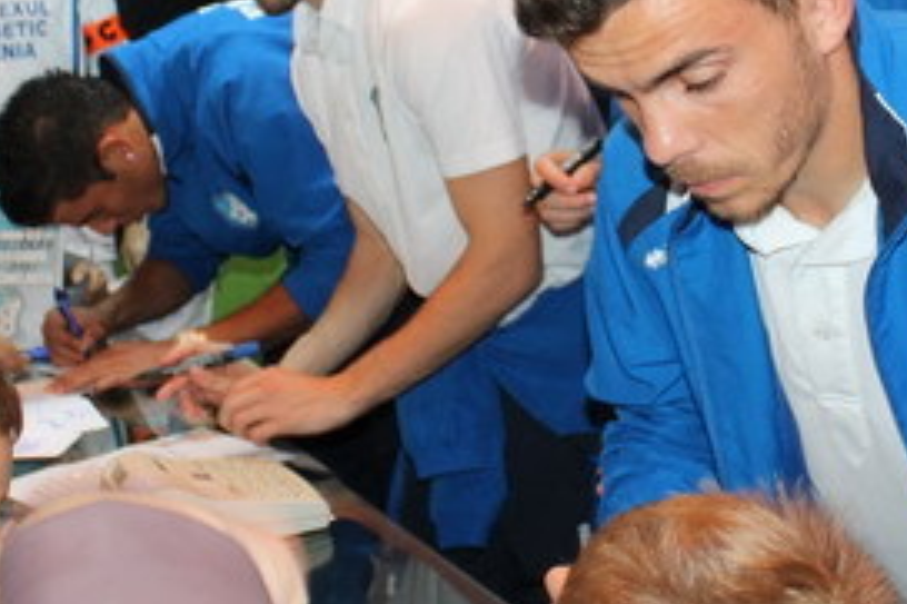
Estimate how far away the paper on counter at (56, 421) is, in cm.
279.1
